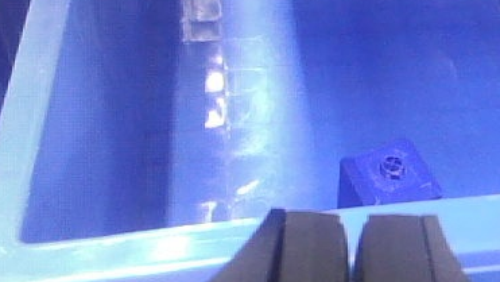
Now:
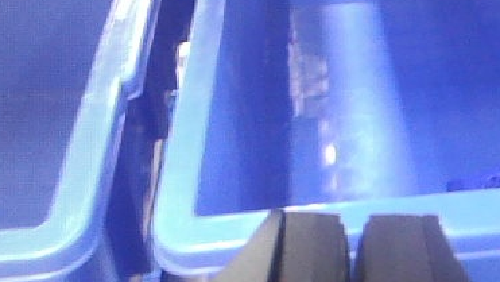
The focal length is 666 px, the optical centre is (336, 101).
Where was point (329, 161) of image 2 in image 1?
[217, 120]
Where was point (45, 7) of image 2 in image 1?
out of view
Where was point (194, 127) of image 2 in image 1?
[28, 119]
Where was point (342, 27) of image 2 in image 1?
out of view
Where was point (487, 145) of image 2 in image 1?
[388, 104]
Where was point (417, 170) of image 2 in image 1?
[313, 135]
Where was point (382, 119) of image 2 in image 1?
[277, 72]
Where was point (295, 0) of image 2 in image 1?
out of view
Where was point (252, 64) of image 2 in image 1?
[126, 12]
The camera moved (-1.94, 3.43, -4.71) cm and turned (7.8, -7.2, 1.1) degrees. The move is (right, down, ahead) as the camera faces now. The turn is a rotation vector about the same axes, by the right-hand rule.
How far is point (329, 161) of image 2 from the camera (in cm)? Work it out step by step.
Same point in image 1: (217, 120)
Lens distortion: small
Without the rotation = (217, 120) rotated by (-7.8, 7.2, -1.1) degrees = (302, 212)
Shift in y = 212 - 161 = 51 px
Pixels from centre = 212 - 101 = 111 px
Depth = (focal length × move down - pixels from centre × move ahead) / shift = (666 × 3.43 - 111 × (-4.71)) / 51 = (2284.38 - (-522.81)) / 51 = 2807.19 / 51 = 55.0 cm
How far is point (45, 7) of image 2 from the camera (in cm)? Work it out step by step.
Same point in image 1: out of view, so can't triangulate
Depth ≈ 57.2 cm
